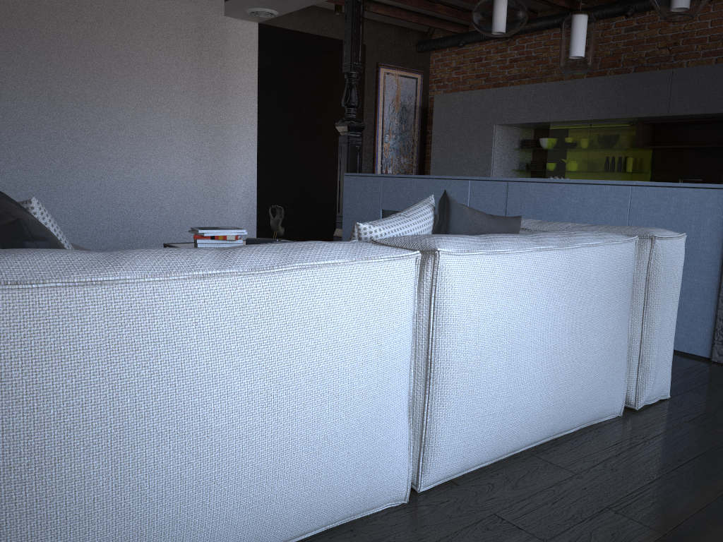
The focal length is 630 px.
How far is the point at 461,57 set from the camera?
26.1 ft

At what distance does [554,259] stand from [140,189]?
5.23m

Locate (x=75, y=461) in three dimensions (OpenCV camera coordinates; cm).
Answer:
(-47, 31, 103)

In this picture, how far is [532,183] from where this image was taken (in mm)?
3718

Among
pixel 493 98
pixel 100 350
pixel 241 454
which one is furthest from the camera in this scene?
pixel 493 98

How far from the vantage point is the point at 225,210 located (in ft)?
22.4

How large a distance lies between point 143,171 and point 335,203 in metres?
2.85

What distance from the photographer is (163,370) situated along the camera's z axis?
43.7 inches

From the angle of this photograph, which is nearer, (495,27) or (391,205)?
(495,27)

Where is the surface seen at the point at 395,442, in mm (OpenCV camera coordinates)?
(84, 409, 1527)

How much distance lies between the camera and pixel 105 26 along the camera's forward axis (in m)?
5.81

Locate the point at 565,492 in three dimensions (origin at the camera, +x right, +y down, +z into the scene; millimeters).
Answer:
(548, 585, 1685)

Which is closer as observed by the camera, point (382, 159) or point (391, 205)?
point (391, 205)

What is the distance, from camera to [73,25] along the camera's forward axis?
222 inches

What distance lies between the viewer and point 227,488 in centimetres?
120

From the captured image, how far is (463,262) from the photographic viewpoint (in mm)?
1621

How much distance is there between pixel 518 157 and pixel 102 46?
4449 millimetres

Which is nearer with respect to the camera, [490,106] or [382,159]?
[490,106]

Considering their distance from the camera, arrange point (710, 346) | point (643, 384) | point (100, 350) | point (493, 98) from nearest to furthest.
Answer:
point (100, 350)
point (643, 384)
point (710, 346)
point (493, 98)

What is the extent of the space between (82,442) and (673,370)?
8.53 feet

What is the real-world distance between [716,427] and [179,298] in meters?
1.94

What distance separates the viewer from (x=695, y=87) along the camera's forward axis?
5.14 metres

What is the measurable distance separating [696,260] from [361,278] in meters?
2.28
